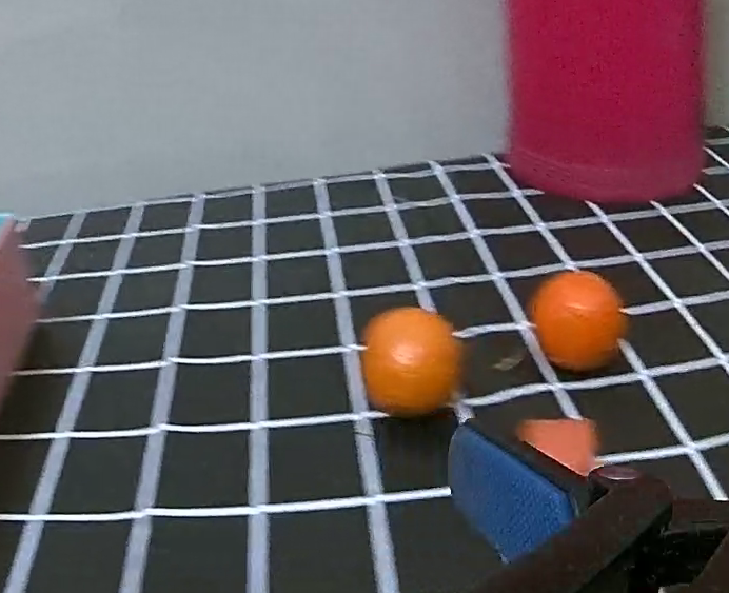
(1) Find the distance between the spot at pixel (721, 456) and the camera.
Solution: roughly 10.3 inches
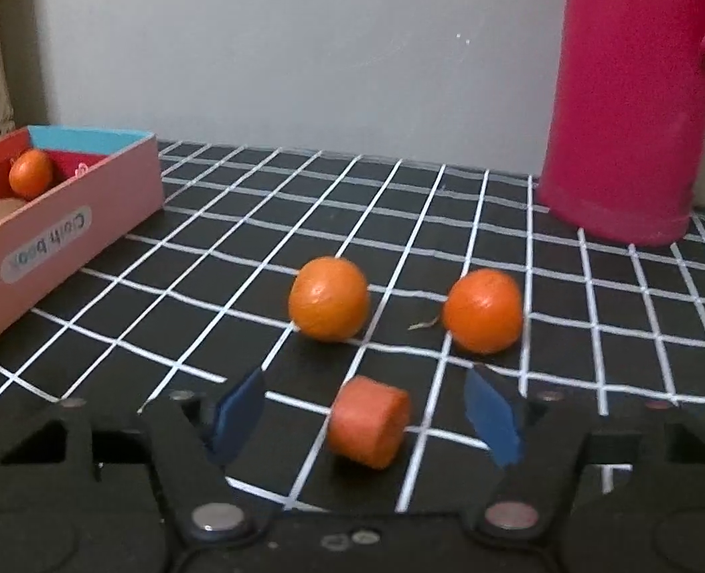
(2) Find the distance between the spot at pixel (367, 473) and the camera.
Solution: roughly 7.0 inches
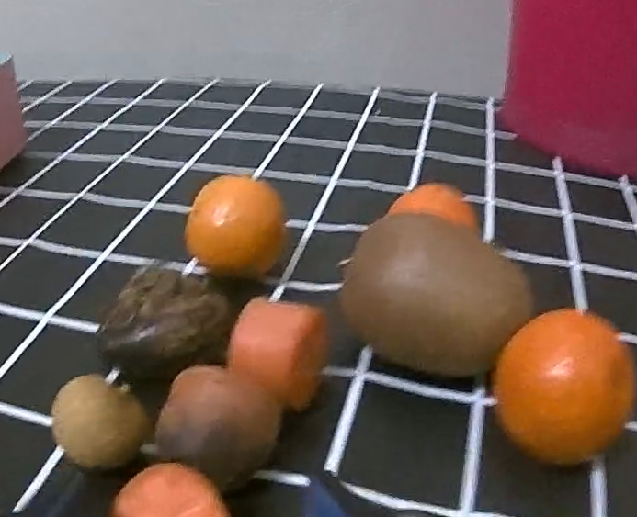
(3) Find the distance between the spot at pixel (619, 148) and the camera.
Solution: roughly 13.9 inches
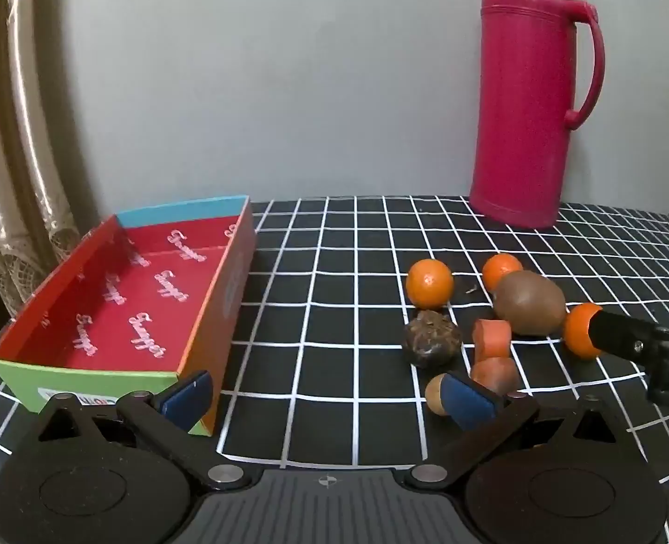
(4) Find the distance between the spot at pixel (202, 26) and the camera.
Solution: roughly 15.1 inches
